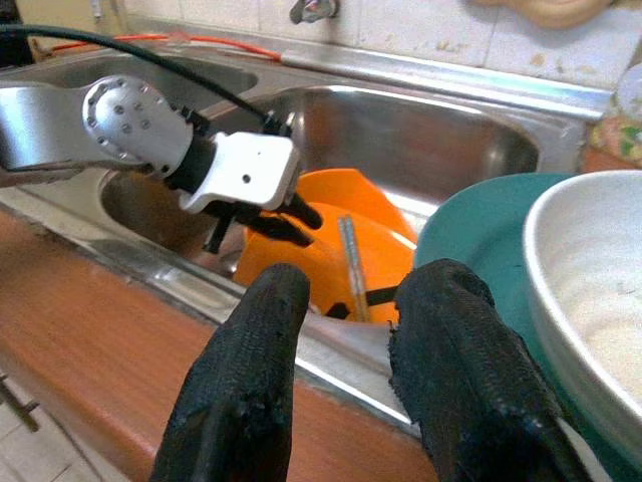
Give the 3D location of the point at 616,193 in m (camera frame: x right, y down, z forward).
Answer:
(0.135, -0.020, 0.184)

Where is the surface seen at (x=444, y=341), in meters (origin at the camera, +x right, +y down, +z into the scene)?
(0.022, 0.019, 0.072)

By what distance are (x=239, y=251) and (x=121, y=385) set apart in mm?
296

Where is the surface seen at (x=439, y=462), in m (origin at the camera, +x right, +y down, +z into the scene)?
(0.021, 0.040, 0.071)

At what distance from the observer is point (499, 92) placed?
1.601 feet

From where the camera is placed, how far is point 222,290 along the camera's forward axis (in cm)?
23.0

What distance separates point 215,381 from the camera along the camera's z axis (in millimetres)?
62

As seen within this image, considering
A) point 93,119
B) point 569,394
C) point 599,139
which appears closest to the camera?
point 569,394

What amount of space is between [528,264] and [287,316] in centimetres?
10.2

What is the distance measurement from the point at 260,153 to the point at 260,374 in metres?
0.224

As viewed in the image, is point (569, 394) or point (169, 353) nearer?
point (569, 394)

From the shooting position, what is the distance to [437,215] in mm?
214

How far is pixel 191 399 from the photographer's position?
0.203 feet

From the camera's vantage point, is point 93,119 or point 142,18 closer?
point 93,119

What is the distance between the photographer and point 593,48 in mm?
450

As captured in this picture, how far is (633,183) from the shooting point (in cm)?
18.3

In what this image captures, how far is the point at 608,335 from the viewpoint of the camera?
18.0 centimetres

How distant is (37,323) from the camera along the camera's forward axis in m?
0.215

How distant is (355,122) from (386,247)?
0.195m

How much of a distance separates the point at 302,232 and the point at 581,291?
0.739 feet

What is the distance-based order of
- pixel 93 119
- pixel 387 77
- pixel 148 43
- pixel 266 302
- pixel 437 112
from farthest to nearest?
pixel 148 43
pixel 387 77
pixel 437 112
pixel 93 119
pixel 266 302

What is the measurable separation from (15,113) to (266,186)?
5.73 inches
